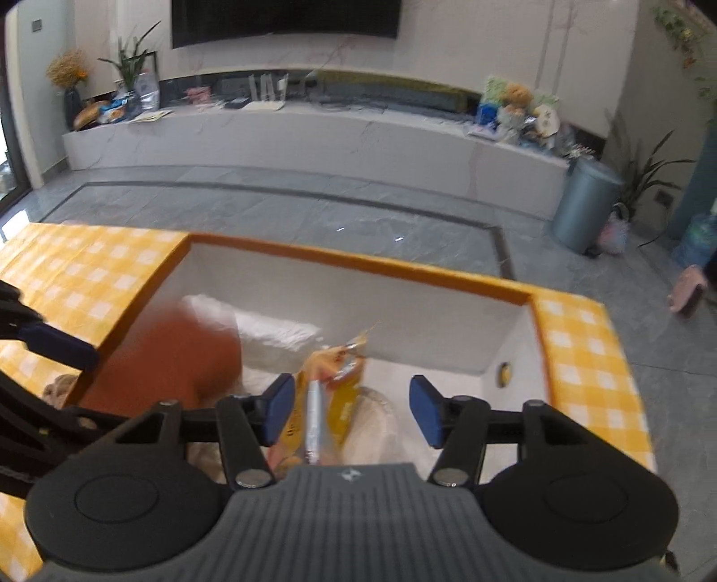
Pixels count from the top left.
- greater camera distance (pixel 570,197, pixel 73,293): Pixel 570,197
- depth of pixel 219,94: 1527 millimeters
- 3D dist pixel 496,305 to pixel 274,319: 179 millimeters
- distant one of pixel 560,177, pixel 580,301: Pixel 560,177
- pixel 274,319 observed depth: 270 millimeters
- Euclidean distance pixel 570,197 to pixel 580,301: 1102 millimeters
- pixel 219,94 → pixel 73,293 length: 1695 millimeters
